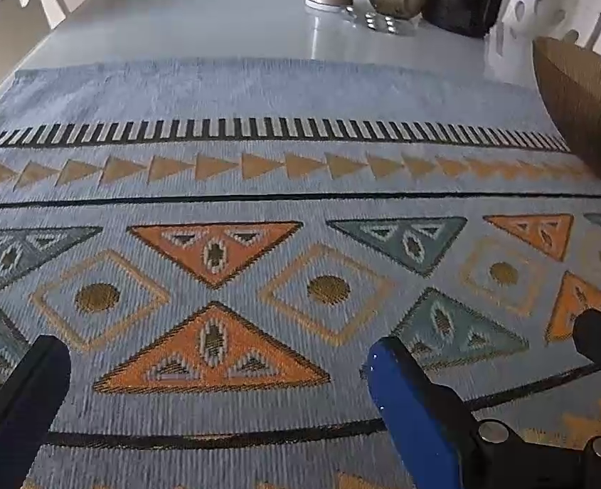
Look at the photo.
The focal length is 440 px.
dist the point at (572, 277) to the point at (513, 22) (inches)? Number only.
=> 33.7
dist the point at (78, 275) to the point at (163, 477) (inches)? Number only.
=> 3.9
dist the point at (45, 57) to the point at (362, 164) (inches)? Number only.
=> 12.9
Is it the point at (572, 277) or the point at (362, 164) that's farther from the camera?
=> point at (362, 164)
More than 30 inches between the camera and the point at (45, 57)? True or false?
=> false
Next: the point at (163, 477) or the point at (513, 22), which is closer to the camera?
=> point at (163, 477)
